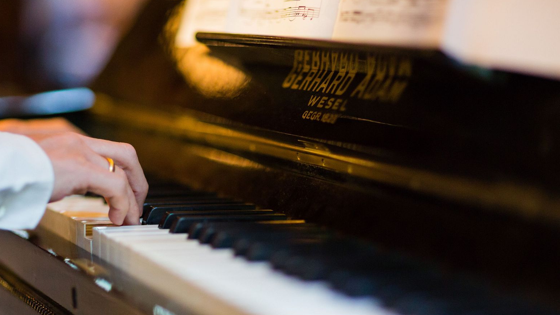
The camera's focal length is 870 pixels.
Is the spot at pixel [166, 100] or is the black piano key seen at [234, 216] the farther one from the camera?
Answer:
Farther: the spot at pixel [166, 100]
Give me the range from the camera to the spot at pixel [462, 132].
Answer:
Around 19.5 in.
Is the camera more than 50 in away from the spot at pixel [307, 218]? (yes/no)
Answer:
No
